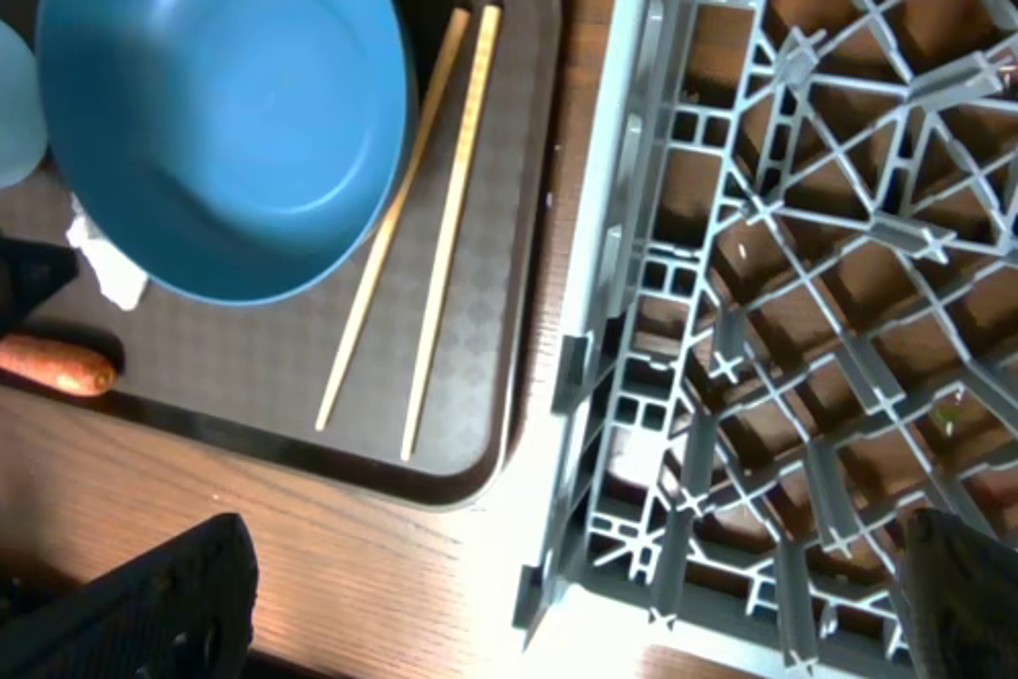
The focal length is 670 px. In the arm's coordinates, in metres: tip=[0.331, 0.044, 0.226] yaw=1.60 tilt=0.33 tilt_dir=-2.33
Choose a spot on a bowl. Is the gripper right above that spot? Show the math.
Bowl: pixel (225, 64)
Spot straight below the gripper: (680, 304)
Gap right in the picture ≈ -0.242 m
Gap up in the picture ≈ 0.119 m
Picture right, in the arm's axes = (cos(yaw), sin(yaw)) = (cos(1.60), sin(1.60)) = (-0.029, 1.000)
Picture up, in the arm's axes = (-sin(yaw), cos(yaw)) = (-1.000, -0.029)
Move = gap right × picture right + gap up × picture up = -0.242 × (-0.029, 1.000) + 0.119 × (-1.000, -0.029) = (-0.112, -0.245) m
Goal = tip + move = (0.331, 0.044) + (-0.112, -0.245) = (0.219, -0.201) m
Length of the move = √((-0.112)² + (-0.245)²) = 0.269 m
Lined up (within 0.02 m)? 0.269 ≥ 0.02, so no
